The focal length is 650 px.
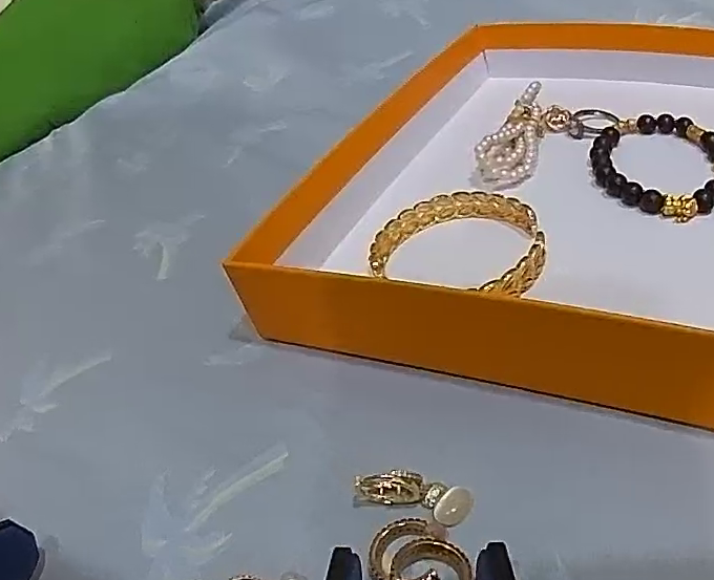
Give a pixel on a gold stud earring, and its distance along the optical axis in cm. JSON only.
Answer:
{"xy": [414, 492], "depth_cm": 14.5}

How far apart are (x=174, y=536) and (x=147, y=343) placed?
9.0 cm

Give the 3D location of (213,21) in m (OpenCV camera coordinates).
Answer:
(-0.151, -0.285, 0.631)

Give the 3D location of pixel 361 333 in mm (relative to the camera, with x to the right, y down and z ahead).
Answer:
(1, 12, 181)

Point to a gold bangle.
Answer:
(461, 245)

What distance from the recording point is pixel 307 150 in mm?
319

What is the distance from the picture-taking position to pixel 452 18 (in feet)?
1.32

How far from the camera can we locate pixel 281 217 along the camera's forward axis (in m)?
0.21

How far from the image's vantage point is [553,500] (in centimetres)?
13.5

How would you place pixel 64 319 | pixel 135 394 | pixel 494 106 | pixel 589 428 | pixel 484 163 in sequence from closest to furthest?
pixel 589 428, pixel 135 394, pixel 484 163, pixel 64 319, pixel 494 106

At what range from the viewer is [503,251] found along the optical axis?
8.27 inches

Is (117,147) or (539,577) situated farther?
(117,147)

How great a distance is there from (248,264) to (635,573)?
0.428ft

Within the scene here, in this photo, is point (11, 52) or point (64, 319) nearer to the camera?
point (64, 319)

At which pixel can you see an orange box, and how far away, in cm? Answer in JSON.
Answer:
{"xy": [624, 361], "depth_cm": 13.6}

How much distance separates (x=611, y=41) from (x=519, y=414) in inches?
8.34

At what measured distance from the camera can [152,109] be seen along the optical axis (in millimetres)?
465

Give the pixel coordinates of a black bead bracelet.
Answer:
(666, 167)

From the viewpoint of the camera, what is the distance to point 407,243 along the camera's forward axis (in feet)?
0.75

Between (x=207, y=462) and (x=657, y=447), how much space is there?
0.12 meters

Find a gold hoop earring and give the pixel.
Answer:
(419, 552)

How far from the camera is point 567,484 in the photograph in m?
0.14
